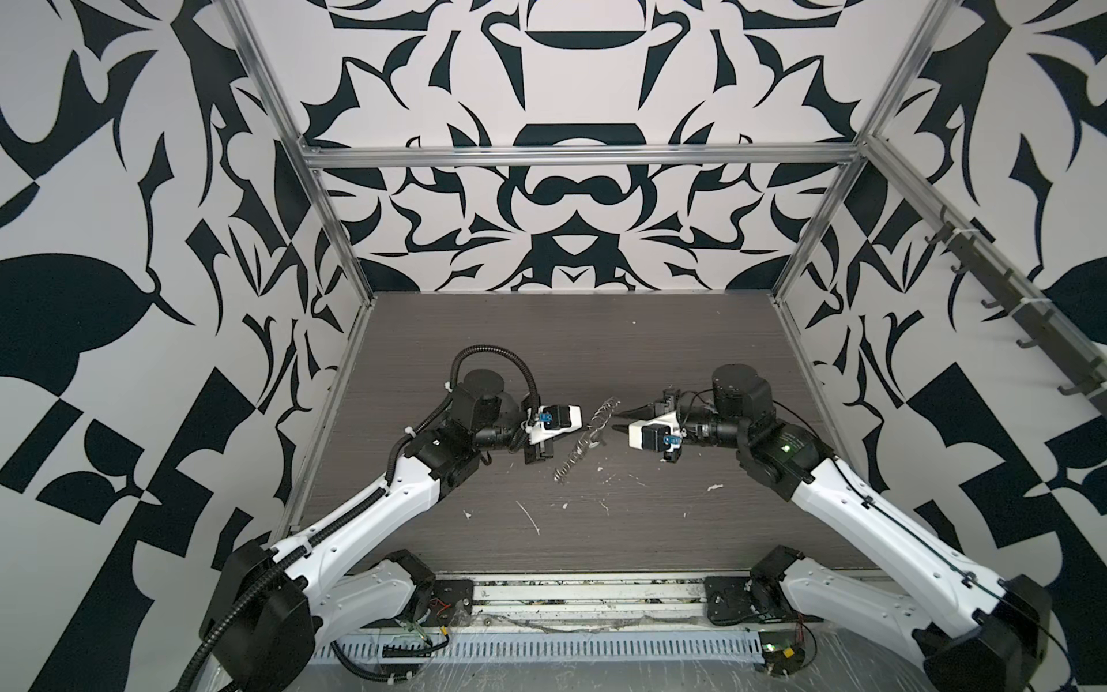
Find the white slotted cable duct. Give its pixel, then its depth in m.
(545, 647), 0.717 m
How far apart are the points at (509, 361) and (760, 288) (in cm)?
99.9
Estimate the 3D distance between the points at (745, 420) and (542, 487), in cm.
46.8
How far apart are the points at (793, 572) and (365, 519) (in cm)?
60.0
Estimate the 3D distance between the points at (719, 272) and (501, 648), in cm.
102.9
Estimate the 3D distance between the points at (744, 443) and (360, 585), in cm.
53.3
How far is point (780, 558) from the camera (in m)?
0.680
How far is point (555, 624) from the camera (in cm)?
74.6
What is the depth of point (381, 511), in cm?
49.1
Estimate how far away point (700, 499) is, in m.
0.870
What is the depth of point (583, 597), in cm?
76.5
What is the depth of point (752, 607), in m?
0.737
